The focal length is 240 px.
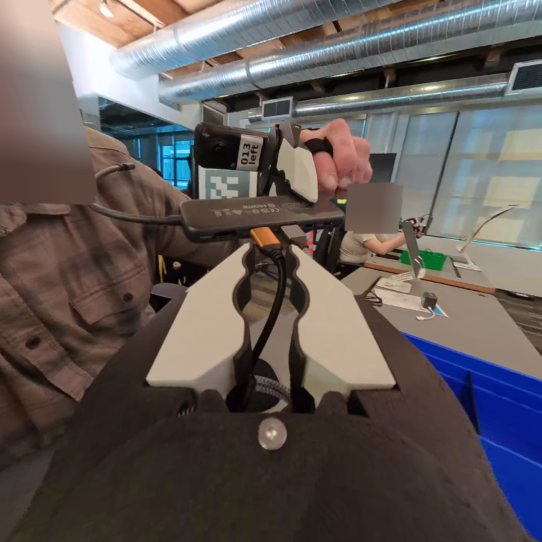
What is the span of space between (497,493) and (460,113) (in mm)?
5535

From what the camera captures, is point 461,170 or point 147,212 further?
point 461,170

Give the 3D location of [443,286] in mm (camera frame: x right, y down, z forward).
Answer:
(1083, 94, 1488)

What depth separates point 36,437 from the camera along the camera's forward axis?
0.947 feet

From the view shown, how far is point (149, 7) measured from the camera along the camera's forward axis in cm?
287.7

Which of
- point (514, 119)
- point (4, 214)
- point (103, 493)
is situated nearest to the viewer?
point (103, 493)

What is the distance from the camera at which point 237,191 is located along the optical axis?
0.728 meters

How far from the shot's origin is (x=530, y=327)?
268.9 centimetres

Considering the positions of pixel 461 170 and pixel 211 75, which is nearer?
pixel 211 75

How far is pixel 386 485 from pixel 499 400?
0.559m

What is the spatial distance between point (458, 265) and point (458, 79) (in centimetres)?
306.4

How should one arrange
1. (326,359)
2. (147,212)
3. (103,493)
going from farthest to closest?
(147,212), (326,359), (103,493)

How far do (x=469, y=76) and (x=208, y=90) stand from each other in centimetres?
395.4

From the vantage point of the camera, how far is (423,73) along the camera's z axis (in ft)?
12.127

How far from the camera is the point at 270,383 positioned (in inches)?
14.39

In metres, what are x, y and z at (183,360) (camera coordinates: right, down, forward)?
(-0.025, 0.026, 0.069)

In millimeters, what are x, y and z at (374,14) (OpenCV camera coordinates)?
(1202, -2985, 2754)

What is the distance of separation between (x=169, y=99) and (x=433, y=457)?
5.698m

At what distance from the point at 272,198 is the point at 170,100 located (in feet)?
18.185

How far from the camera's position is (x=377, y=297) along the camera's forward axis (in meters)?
1.146

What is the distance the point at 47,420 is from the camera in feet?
0.917

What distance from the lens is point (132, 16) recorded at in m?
3.261

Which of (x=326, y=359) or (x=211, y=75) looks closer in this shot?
(x=326, y=359)
